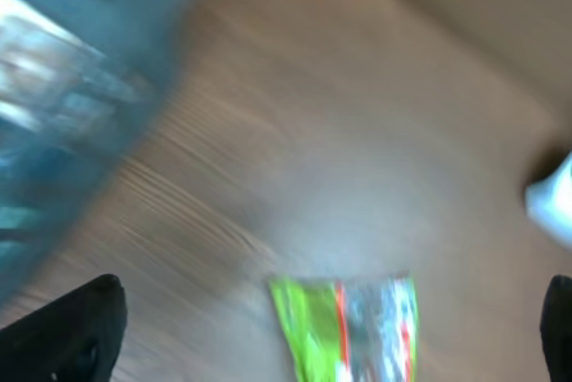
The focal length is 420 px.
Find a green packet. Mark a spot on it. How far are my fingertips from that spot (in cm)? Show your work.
Where the fingertips would meet: at (324, 300), depth ≈ 9.5 cm
Green packet: at (348, 322), depth ≈ 46.7 cm
Ahead = object depth - fingertip depth = 46.7 - 9.5 = 37.2 cm
Right of the fingertips ≈ 2.4 cm
Down from the fingertips ≈ 15.6 cm
Distance = √(ahead² + right² + down²) = √(37.2² + 2.4² + 15.6²) = 40.4 cm
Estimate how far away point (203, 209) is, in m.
0.47
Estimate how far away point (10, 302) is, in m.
0.42
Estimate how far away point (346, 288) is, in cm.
48.8
